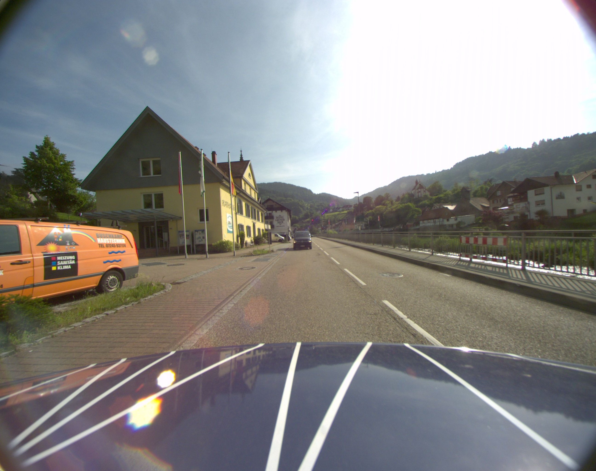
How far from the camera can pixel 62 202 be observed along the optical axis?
2685 cm

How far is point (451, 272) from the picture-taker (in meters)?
7.34

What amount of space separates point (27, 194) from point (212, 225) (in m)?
24.4

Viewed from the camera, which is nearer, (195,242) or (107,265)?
(107,265)

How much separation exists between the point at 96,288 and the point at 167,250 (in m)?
16.0

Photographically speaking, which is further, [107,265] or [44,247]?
[107,265]

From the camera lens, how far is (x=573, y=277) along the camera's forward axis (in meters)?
5.19

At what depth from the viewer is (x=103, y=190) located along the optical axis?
20.0 metres

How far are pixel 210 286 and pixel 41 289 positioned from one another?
12.0ft

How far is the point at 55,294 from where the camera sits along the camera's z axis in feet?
14.5

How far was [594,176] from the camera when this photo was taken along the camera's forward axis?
46354 mm

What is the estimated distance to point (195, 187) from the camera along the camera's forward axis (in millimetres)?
19859

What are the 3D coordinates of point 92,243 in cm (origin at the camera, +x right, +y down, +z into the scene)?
(-524, 15, 531)

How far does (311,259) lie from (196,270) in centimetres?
662

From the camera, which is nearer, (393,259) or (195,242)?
(393,259)

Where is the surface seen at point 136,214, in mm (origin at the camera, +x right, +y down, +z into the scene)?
(-12878, -1859, 16581)

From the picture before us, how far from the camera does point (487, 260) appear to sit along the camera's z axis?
24.8 ft

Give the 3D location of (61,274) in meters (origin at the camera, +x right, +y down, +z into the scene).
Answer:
(-5.11, 0.79, 4.50)

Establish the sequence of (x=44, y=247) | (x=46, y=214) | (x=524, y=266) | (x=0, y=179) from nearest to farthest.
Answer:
(x=44, y=247) < (x=524, y=266) < (x=46, y=214) < (x=0, y=179)

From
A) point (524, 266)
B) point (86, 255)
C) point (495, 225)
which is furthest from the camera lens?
point (495, 225)

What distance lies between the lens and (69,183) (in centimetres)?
2503

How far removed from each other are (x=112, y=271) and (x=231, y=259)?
9203 mm

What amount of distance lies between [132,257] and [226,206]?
50.6ft
